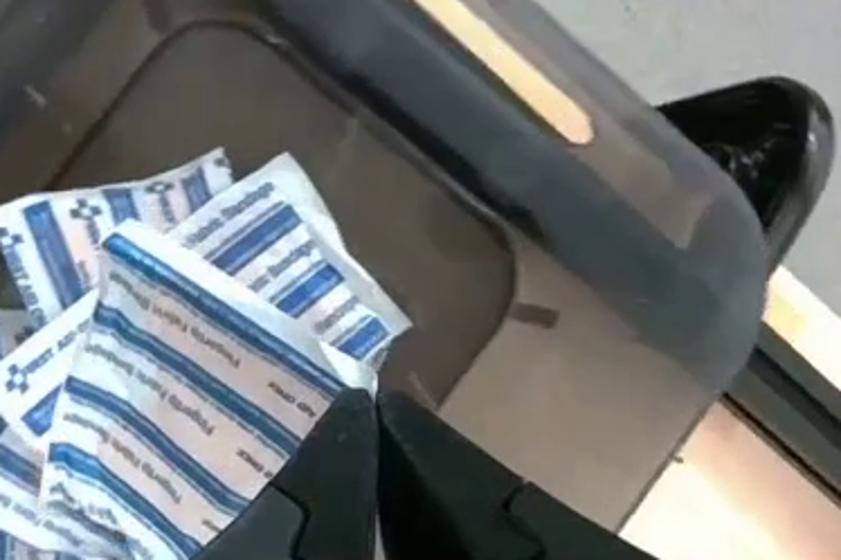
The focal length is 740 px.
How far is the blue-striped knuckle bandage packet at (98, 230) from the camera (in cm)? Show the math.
True size ≈ 5.3 cm
Opposite edges: (9, 271), (230, 171)
Size in pixels = √((230 − 9)² + (271 − 171)²) = 243 px
Distance from the camera = focal length × true size ÷ size in pixels = 740 × 5.3 ÷ 243 = 16.1 cm
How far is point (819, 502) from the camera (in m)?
0.22
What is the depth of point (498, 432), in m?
0.20
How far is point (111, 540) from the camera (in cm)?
15.9
